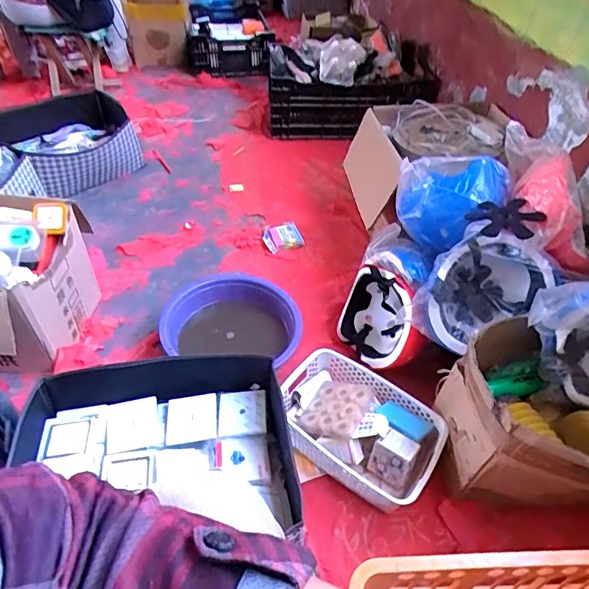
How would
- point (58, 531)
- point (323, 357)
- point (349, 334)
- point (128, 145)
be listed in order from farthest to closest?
1. point (128, 145)
2. point (349, 334)
3. point (323, 357)
4. point (58, 531)

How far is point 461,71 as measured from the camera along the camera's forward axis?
1.512 meters

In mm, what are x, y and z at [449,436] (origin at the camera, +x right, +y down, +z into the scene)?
(274, 250, 810)

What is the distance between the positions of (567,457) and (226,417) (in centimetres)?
53.5

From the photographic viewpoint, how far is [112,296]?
1182mm

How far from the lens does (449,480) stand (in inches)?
31.80

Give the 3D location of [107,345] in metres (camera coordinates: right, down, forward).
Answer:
(-0.436, 0.118, 1.068)

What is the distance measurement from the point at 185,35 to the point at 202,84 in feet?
0.894

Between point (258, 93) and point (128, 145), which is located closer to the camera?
point (128, 145)

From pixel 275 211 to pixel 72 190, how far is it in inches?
32.14

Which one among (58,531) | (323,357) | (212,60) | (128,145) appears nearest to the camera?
(58,531)

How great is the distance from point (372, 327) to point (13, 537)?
924 mm

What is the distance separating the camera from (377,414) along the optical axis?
85.1cm

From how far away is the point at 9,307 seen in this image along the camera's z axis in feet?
2.734

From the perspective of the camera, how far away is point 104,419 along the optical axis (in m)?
0.822

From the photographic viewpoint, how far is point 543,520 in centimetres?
77.6

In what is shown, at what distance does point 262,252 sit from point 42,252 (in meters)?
0.577

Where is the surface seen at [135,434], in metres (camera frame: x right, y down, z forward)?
(-0.281, 0.249, 0.815)

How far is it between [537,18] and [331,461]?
116.7 cm

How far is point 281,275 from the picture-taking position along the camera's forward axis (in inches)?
48.63

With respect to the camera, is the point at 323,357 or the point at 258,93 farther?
the point at 258,93

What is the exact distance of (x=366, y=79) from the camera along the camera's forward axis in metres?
1.688
